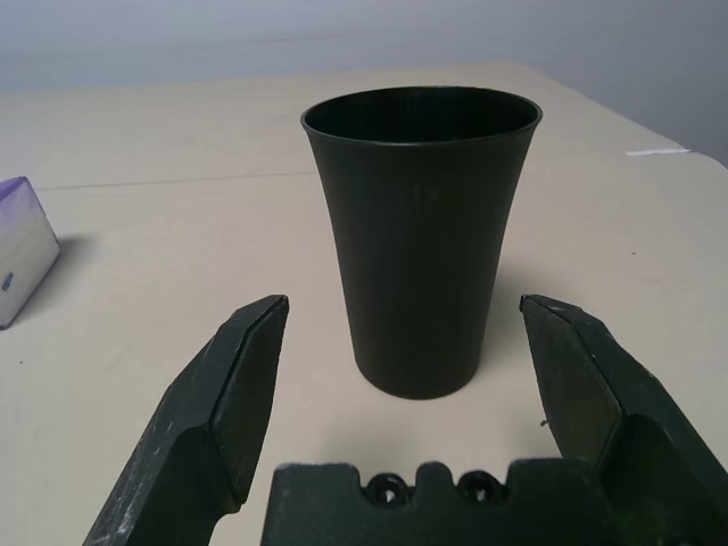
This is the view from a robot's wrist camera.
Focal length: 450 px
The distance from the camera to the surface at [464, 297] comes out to one hundred seventy-seven millimetres.
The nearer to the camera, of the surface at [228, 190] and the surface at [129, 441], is the surface at [129, 441].
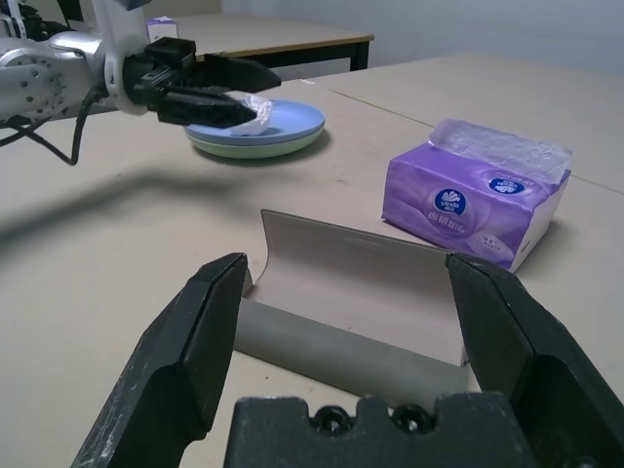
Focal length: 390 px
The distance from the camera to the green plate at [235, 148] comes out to four hundred fifty-one millimetres.
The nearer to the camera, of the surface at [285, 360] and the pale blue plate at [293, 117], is the surface at [285, 360].
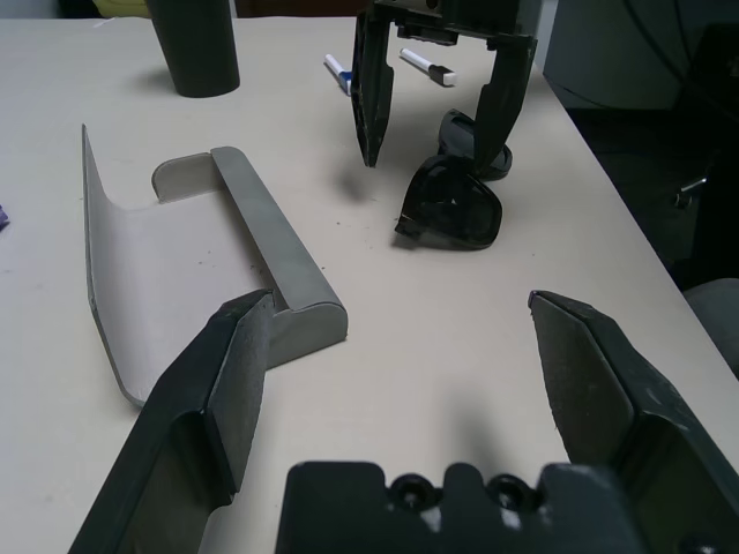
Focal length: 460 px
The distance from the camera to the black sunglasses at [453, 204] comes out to two hundred thirty-six millimetres.
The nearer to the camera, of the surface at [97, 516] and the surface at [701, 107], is the surface at [97, 516].
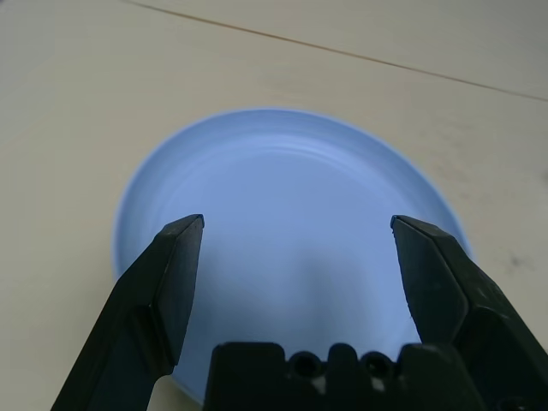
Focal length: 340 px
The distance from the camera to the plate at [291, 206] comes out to two hundred twenty-four millimetres.
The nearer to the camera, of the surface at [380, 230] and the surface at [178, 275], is the surface at [178, 275].
